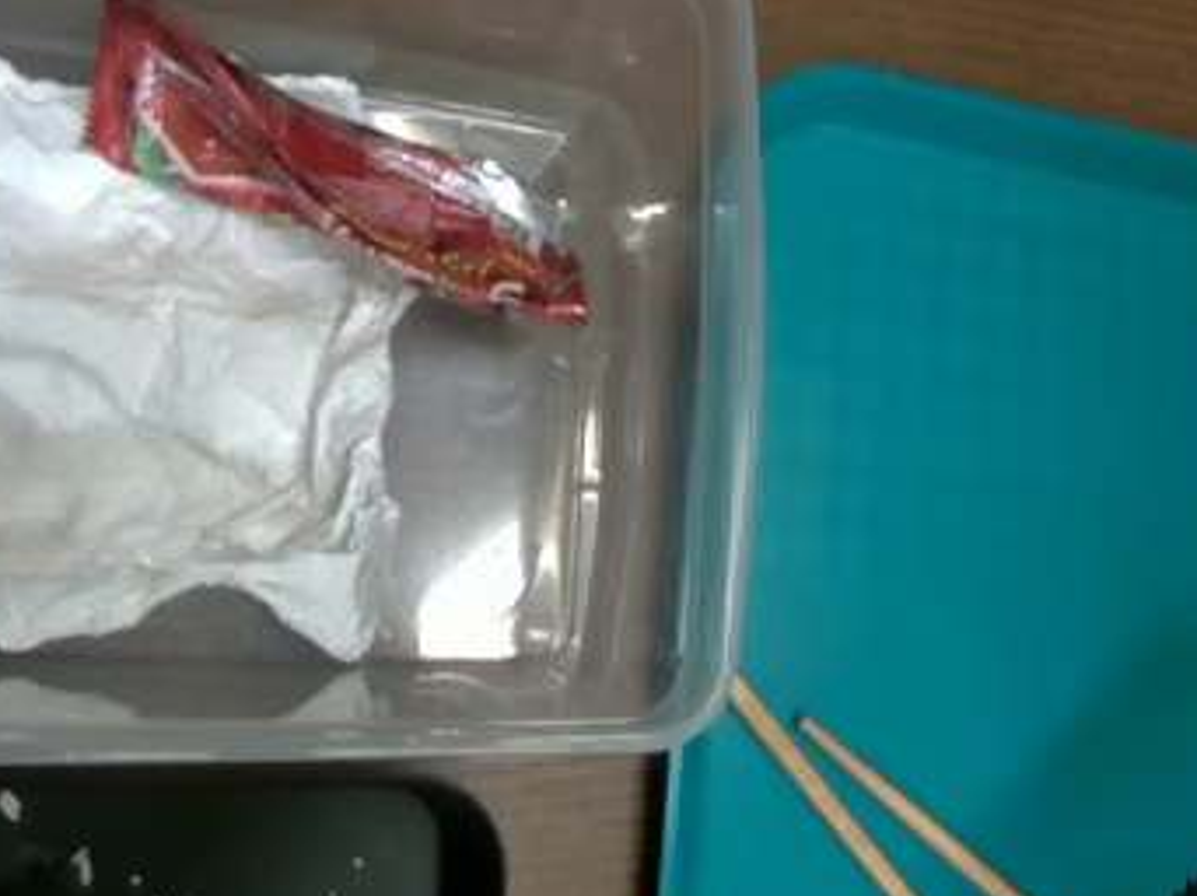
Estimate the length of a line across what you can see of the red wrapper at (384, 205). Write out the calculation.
Actual size ≈ 13.2 cm
Edge pixels: (100, 65), (587, 306)
Apparent size = sqrt((587 - 100)^2 + (306 - 65)^2) = 543 px
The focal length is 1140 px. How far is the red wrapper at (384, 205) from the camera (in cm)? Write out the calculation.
Distance from the camera = focal length * actual size / apparent size = 1140 * 13.2 / 543 = 27.7 cm
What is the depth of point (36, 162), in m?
0.277
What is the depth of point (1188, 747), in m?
0.402
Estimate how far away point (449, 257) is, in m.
0.298
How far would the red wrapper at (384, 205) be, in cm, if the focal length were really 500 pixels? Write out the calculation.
Distance from the camera = focal length * actual size / apparent size = 500 * 13.2 / 543 = 12.2 cm
